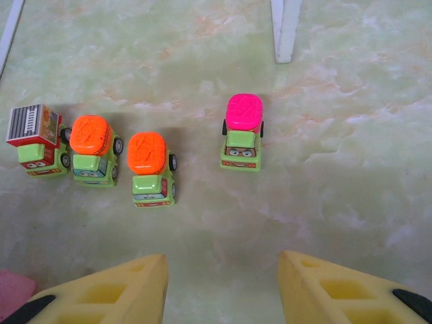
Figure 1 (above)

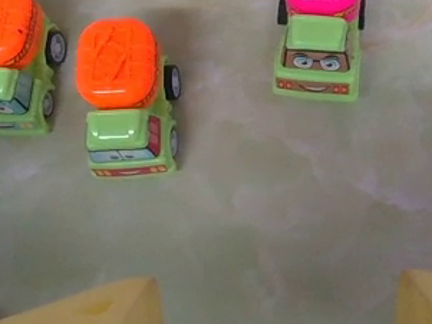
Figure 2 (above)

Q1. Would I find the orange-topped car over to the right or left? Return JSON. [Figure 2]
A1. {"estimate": "left"}

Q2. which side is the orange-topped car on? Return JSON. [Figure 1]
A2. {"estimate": "left"}

